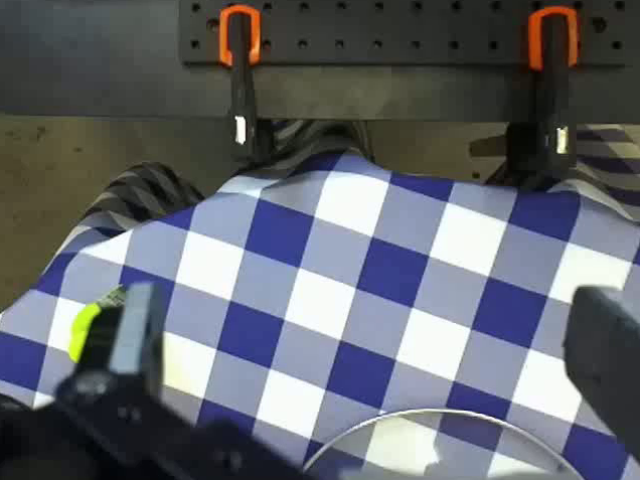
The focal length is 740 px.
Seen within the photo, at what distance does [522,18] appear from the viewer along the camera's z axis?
53.0cm

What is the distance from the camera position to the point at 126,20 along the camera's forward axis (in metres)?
0.54

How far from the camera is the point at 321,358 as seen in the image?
559 mm

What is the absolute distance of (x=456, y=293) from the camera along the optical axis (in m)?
0.55

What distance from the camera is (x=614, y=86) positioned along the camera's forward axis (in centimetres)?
54.4

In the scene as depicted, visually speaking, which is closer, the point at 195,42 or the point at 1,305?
the point at 195,42

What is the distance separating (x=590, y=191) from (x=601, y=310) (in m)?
0.45

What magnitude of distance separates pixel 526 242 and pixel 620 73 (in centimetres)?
13.3

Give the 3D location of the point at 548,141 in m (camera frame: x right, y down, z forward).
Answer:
(0.153, -0.067, 0.524)

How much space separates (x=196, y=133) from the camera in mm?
1316

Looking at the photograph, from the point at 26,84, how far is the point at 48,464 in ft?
1.68

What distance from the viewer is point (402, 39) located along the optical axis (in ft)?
1.75

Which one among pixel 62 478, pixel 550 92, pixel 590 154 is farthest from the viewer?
pixel 590 154

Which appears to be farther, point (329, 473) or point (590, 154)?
point (590, 154)

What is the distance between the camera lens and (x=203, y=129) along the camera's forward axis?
1.31m

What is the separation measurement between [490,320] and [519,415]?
7.3 cm

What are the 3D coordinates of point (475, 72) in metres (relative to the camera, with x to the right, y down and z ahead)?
(0.110, -0.120, 0.548)

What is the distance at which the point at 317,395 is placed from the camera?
0.56 metres

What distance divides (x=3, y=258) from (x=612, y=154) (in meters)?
1.08

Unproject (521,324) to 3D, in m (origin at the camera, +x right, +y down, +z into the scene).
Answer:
(0.142, 0.060, 0.553)

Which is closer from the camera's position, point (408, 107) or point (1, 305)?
point (408, 107)

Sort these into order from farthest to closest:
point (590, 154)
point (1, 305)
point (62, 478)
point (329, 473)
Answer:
1. point (1, 305)
2. point (590, 154)
3. point (329, 473)
4. point (62, 478)

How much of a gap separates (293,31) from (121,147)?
2.818 ft
